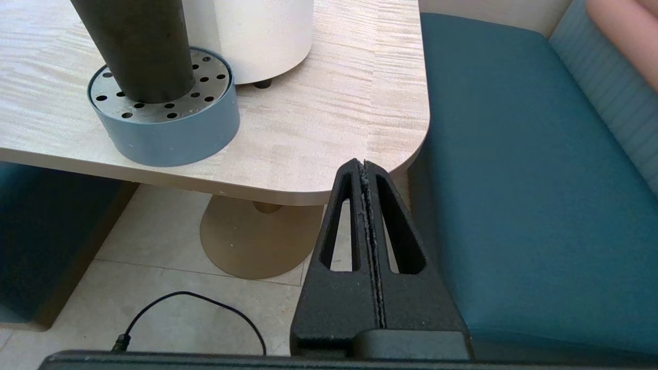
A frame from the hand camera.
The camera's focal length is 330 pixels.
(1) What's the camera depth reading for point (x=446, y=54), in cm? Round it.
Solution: Maybe 95 centimetres.
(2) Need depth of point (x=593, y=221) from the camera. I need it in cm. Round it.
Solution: 62 centimetres.
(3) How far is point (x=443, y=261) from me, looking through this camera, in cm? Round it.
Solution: I'd say 59 centimetres.
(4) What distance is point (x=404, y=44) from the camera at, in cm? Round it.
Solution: Roughly 42 centimetres from the viewpoint.
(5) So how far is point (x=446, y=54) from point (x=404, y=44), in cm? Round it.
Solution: ~61 centimetres
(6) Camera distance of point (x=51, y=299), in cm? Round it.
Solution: I'd estimate 81 centimetres.
